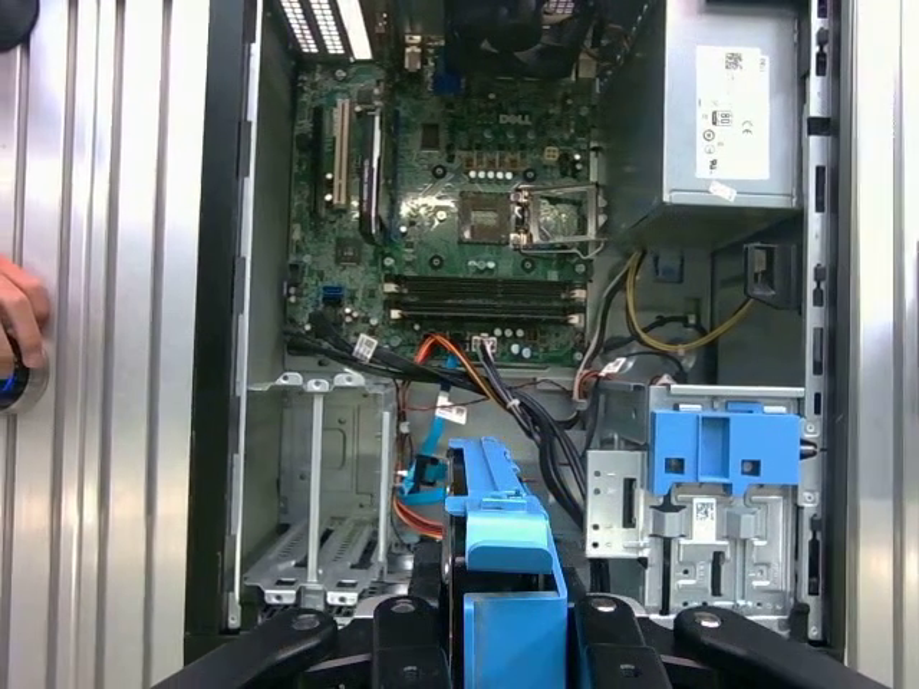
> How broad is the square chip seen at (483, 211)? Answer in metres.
0.042 meters.
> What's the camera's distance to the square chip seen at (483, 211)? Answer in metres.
0.465 meters.
